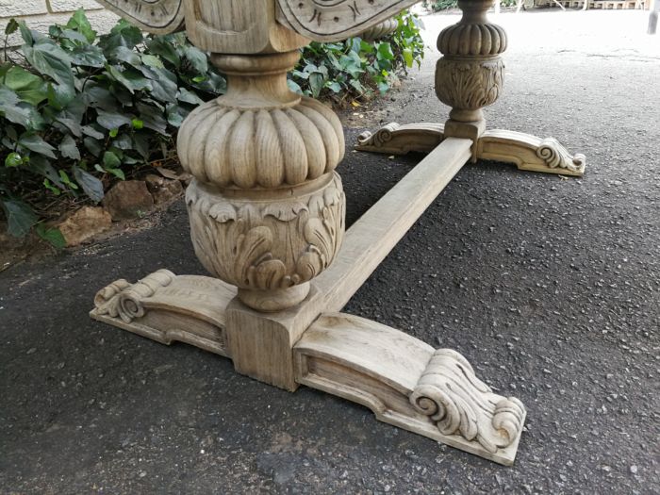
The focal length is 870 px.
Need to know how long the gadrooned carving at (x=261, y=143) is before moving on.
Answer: 0.23 m
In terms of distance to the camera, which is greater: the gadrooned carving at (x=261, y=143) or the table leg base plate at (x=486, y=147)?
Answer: the table leg base plate
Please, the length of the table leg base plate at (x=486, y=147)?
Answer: 0.63 m
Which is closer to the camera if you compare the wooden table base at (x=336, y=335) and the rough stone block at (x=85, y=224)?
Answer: the wooden table base
